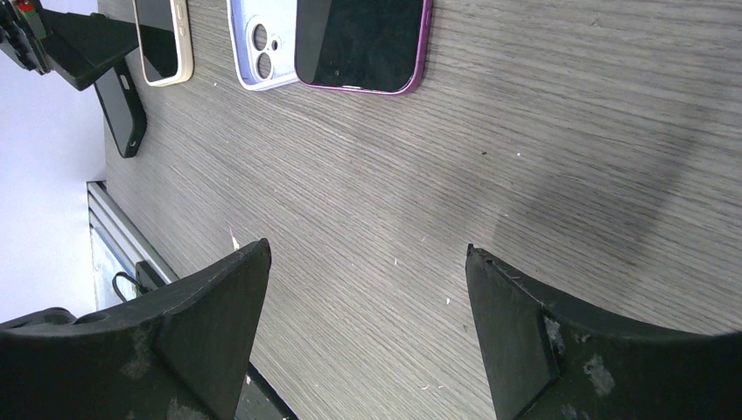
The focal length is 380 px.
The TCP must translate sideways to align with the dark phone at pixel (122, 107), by 10.3 inches to the left.
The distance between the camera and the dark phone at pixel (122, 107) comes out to 15.5 inches.
